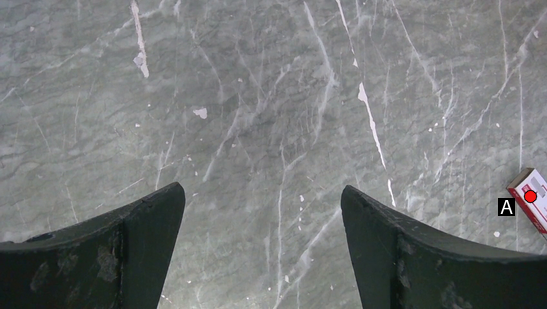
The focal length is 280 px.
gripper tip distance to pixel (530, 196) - 13.8 inches
